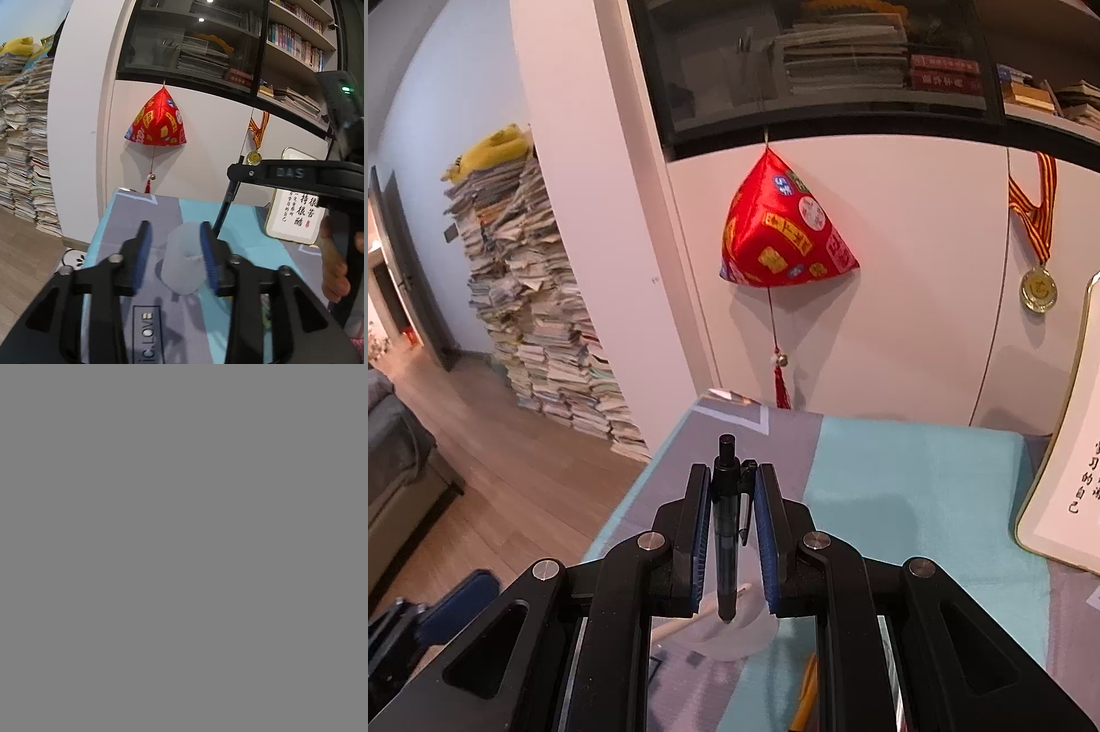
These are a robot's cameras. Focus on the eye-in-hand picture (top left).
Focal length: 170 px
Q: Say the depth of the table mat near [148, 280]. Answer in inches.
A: 9.4
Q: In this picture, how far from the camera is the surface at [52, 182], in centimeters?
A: 59.0
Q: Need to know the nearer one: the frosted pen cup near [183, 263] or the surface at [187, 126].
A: frosted pen cup near [183, 263]
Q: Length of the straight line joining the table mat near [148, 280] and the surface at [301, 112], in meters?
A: 0.979
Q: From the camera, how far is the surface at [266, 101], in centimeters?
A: 58.2
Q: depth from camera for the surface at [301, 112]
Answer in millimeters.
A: 692
